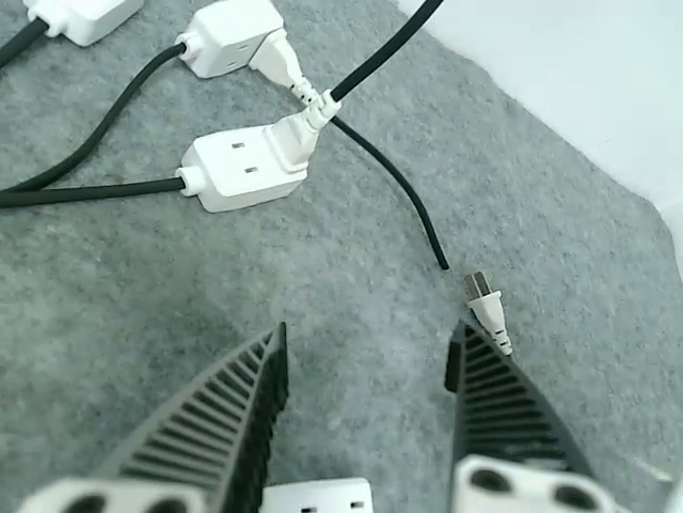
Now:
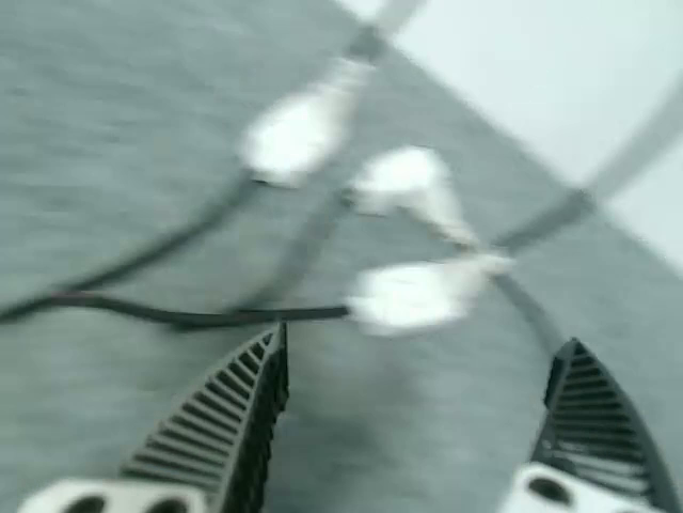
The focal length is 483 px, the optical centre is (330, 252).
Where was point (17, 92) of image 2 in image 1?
out of view
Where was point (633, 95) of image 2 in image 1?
out of view
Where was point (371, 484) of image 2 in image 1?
hidden
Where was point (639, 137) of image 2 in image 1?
out of view
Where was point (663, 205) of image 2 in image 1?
[541, 52]
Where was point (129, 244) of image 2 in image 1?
out of view
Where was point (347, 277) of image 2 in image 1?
[183, 144]
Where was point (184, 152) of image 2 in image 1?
out of view
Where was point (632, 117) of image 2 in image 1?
out of view
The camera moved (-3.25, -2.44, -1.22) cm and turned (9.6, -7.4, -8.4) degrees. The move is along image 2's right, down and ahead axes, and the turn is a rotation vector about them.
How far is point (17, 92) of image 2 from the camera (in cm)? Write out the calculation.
Same point in image 1: out of view, so can't triangulate
Depth by eye ≈ 15.5 cm
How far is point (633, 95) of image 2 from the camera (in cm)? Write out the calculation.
Same point in image 1: out of view, so can't triangulate
Depth by eye ≈ 31.8 cm
